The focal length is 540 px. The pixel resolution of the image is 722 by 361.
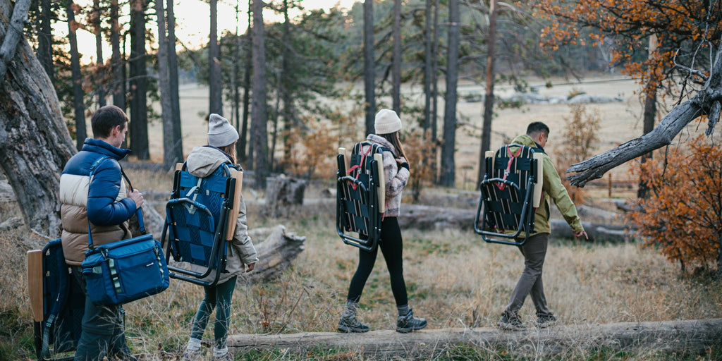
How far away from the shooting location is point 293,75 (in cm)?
2625

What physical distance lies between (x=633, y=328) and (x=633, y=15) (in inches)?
201

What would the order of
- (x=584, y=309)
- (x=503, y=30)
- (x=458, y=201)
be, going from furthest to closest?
(x=503, y=30) > (x=458, y=201) > (x=584, y=309)

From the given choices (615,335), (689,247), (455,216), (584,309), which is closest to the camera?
(615,335)

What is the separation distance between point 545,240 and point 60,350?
14.1ft

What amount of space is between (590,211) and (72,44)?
1478 cm

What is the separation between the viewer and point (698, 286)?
7.53 meters

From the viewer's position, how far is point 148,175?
51.4 feet

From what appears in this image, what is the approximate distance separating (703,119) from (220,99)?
1664 centimetres

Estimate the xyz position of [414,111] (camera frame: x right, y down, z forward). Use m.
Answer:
(2.66, -3.47, 26.86)

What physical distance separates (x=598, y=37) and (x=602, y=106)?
48605 mm

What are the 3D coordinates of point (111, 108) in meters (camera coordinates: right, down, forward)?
(-1.62, -0.47, 3.50)

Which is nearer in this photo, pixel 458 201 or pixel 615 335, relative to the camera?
pixel 615 335

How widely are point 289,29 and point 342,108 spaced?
534 centimetres

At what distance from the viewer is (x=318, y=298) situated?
6.55 m

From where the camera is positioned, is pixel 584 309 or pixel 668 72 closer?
pixel 584 309

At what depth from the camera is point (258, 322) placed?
16.5 ft

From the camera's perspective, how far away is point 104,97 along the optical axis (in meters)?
12.8

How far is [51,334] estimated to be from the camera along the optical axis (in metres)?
3.86

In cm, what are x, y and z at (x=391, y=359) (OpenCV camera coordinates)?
(26, 154, 463)

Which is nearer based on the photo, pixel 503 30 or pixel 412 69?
pixel 503 30

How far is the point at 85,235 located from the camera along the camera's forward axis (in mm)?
3508

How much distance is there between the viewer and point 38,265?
12.0 ft
